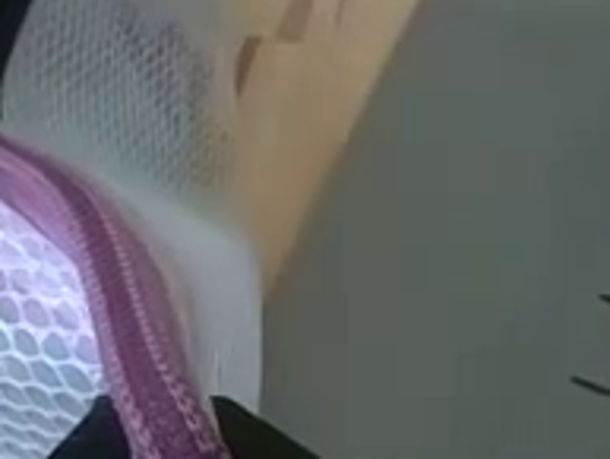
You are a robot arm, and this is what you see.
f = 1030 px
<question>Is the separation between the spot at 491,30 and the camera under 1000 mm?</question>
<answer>yes</answer>
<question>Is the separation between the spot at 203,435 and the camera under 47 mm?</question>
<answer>no</answer>
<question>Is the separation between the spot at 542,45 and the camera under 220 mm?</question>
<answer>no</answer>
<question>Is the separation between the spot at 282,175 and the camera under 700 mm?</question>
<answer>yes</answer>
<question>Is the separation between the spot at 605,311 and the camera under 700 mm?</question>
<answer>yes</answer>
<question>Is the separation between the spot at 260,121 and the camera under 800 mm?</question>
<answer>yes</answer>
